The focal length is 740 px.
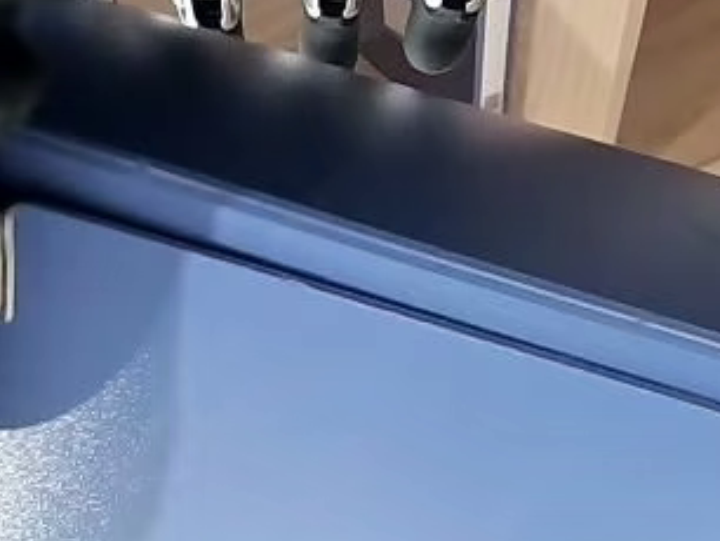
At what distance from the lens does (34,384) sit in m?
0.10

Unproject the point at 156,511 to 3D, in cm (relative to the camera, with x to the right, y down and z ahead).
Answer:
(-3.2, 3.8, 11.4)

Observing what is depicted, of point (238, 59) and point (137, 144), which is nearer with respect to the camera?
point (137, 144)

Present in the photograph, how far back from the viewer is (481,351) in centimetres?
10.0

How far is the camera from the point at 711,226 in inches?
4.51

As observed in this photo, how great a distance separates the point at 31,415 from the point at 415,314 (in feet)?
0.18

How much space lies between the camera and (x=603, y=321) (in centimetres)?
9.7

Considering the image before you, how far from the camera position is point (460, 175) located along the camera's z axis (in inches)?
4.13

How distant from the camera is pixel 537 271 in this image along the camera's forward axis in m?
0.10

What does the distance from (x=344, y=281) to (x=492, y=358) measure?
0.86 inches

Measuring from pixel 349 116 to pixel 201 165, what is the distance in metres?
0.03

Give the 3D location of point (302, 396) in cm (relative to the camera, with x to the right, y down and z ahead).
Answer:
(-0.8, 1.8, 10.4)

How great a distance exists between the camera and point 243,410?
0.10m

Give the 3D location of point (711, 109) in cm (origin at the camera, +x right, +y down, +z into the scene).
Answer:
(29.1, -13.9, 71.1)

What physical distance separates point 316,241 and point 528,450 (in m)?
0.04

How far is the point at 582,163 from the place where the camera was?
120mm

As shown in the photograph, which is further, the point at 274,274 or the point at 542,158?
the point at 542,158

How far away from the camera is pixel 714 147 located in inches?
27.19

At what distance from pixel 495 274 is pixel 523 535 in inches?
1.87

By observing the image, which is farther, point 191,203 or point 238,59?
point 238,59

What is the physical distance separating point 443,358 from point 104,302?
45mm
